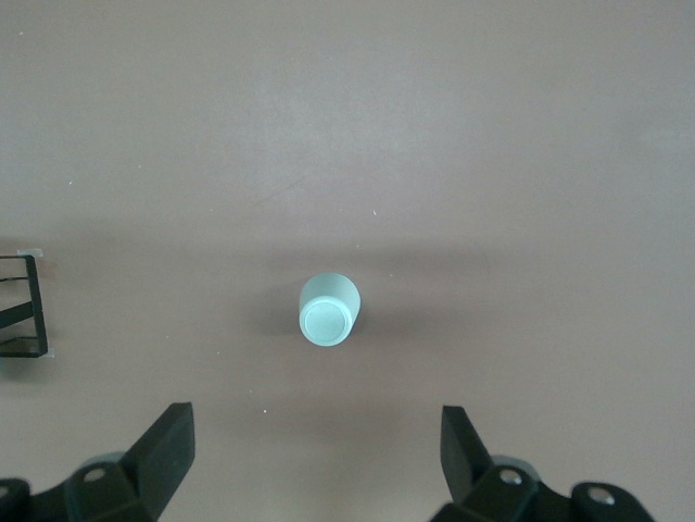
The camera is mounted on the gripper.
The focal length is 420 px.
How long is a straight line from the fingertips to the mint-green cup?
28.5 centimeters
